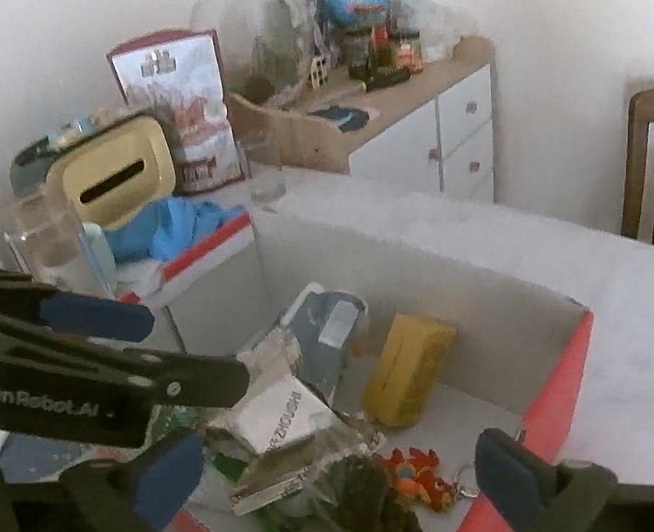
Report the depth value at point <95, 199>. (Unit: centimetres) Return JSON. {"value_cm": 60.9}
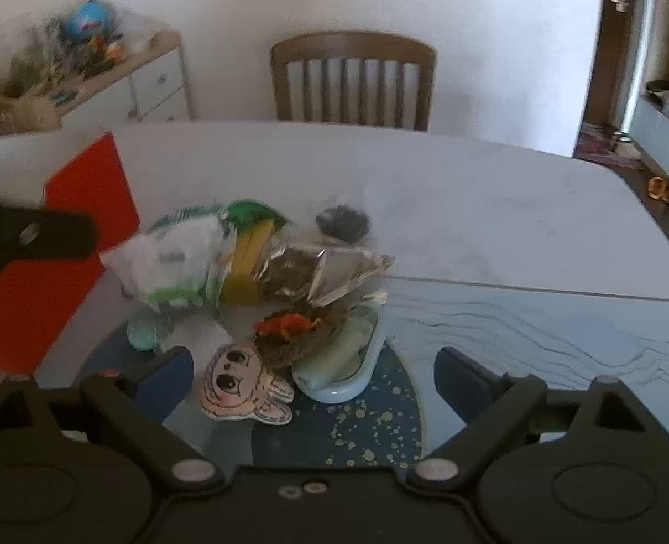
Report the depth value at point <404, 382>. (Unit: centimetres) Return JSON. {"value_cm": 25.7}
